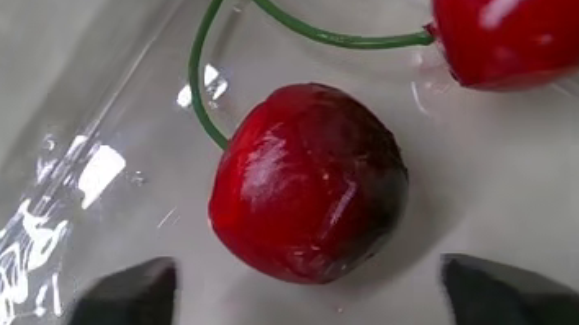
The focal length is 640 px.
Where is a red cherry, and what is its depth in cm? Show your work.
Location: (313, 178)
Edges: (256, 268), (364, 106)
Apparent size = sqrt((364 - 256)^2 + (268 - 106)^2) = 195 px
Real size: about 3.2 cm
Distance from the camera = focal length * real size / apparent size = 640 * 3.2 / 195 = 10.5 cm
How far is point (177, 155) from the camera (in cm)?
12.6
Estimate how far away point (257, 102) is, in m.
0.123
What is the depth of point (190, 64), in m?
0.127
